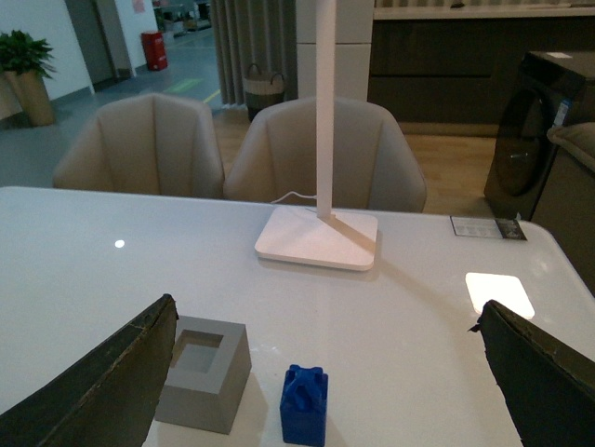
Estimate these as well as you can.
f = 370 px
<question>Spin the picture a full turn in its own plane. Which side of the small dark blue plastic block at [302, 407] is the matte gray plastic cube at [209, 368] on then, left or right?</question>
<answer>Left.</answer>
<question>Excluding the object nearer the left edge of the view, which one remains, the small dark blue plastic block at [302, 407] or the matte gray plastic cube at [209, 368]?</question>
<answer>The small dark blue plastic block.</answer>
